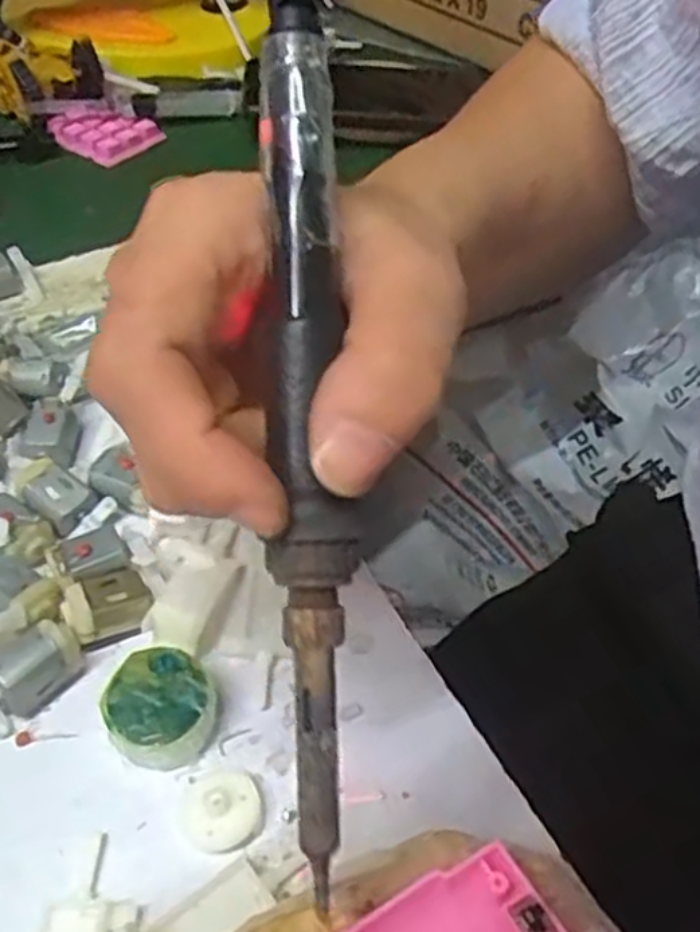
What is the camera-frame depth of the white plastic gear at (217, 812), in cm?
25.9
